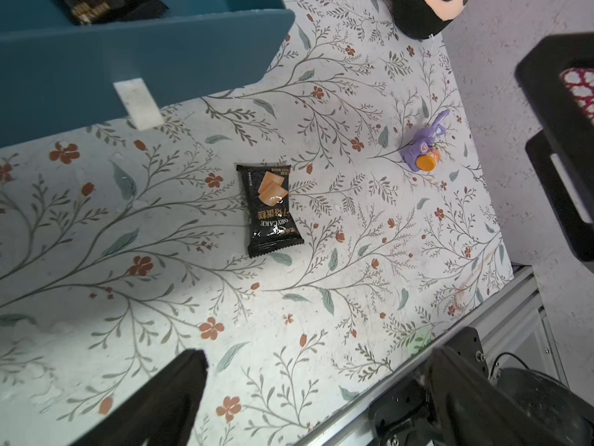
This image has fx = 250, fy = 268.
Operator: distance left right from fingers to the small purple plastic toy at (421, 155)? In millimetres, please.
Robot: 133mm to the right
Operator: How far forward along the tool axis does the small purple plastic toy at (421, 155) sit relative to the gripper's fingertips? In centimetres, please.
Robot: approximately 27.8cm
